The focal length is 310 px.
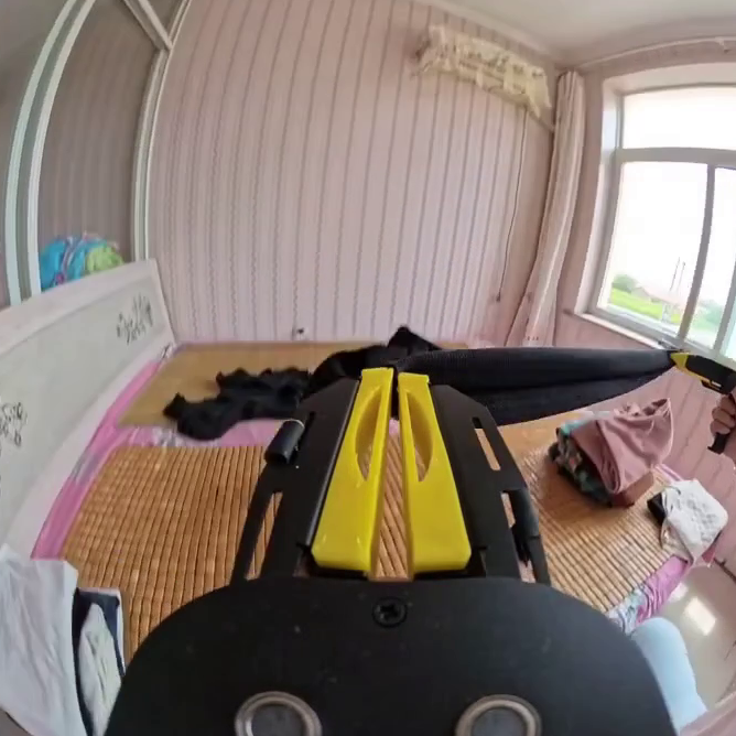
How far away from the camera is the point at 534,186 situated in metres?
1.870

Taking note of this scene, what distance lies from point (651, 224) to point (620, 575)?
2.180 metres

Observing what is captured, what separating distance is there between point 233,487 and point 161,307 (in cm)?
138.6

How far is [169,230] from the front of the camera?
1556 mm

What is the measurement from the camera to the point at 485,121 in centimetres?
162.2

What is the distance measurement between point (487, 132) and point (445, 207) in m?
0.663

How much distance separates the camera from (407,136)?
1.595 meters

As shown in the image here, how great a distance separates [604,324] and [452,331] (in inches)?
43.54

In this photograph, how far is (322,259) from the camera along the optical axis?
1.807 meters

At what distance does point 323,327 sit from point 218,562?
61.61 inches

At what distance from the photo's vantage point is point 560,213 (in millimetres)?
1792

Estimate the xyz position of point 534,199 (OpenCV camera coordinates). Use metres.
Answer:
(1.224, -1.276, 1.910)

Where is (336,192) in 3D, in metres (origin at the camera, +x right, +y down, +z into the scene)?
(-0.205, -1.031, 1.666)

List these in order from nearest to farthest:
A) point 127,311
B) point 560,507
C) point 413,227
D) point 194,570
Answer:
point 194,570, point 560,507, point 127,311, point 413,227

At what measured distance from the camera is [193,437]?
94.7 centimetres

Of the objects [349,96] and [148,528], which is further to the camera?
[349,96]

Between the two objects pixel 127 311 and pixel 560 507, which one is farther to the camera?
pixel 127 311

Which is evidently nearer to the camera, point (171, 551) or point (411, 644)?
point (411, 644)

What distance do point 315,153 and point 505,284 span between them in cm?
159.5

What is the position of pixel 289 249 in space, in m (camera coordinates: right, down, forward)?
(-0.479, -0.698, 1.750)

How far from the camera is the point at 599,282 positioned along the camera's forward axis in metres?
1.840

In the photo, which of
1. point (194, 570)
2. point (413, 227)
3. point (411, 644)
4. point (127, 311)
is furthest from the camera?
point (413, 227)

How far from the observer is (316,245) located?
5.810 ft
